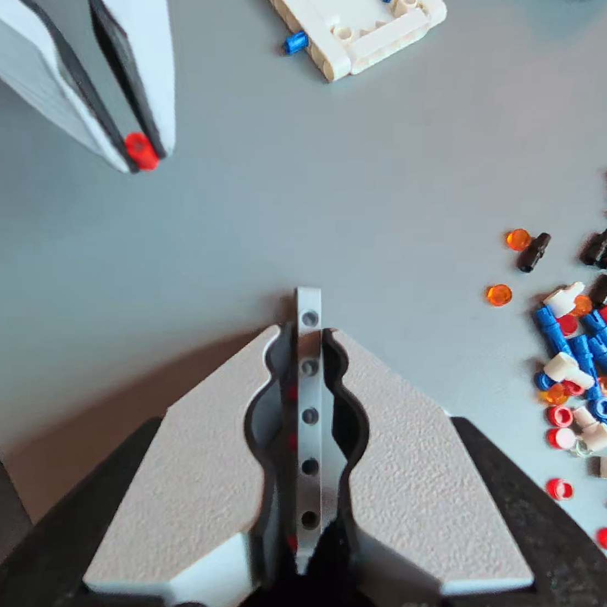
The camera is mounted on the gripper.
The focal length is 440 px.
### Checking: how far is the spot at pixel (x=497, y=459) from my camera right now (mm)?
80mm.

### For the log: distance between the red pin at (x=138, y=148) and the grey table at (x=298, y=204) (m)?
0.074m.

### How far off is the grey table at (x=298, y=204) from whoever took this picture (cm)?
17.2cm.

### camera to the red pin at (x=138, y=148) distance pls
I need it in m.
0.106m.

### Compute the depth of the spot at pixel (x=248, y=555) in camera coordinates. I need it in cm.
6.4cm.

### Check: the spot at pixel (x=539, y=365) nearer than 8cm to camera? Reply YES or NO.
NO.

